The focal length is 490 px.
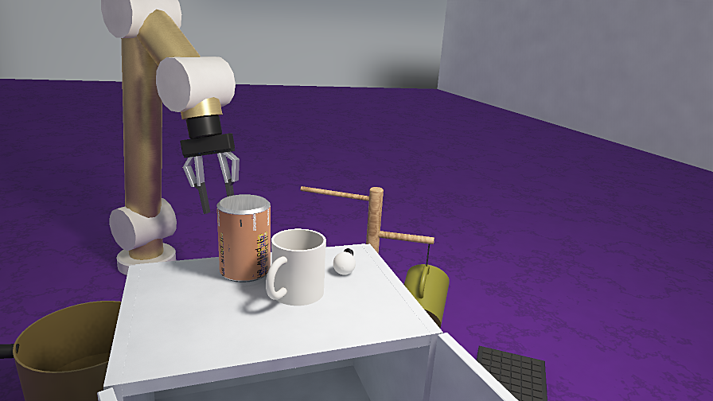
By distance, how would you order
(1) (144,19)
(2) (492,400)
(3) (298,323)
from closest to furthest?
(2) (492,400) < (3) (298,323) < (1) (144,19)

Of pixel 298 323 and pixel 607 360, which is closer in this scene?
pixel 298 323

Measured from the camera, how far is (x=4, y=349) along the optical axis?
75.7 cm

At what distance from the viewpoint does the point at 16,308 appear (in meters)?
1.06

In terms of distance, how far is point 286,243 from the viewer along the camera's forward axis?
0.68m

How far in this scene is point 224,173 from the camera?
3.372 ft

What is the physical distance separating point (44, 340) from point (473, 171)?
189.3cm

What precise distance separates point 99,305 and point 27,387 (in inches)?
7.24

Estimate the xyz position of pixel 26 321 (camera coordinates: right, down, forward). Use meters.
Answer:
(-0.691, 0.253, 1.017)

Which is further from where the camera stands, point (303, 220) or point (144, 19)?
point (303, 220)

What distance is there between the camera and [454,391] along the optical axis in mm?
579

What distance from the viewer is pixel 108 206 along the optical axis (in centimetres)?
164.4

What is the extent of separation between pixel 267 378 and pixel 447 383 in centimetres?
39.6

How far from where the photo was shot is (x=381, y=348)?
58.2 centimetres

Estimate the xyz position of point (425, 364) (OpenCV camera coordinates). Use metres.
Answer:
(0.088, 0.210, 0.621)

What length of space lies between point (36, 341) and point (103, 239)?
619 mm

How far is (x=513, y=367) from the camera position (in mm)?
937

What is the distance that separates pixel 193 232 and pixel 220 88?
2.030 ft

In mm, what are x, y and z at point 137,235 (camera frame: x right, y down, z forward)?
(-526, 83, 1165)

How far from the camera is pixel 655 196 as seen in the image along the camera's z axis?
2.11m

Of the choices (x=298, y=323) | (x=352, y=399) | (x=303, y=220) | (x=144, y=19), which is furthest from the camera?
(x=303, y=220)

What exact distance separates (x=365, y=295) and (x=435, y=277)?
340 millimetres

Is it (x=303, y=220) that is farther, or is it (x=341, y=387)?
(x=303, y=220)
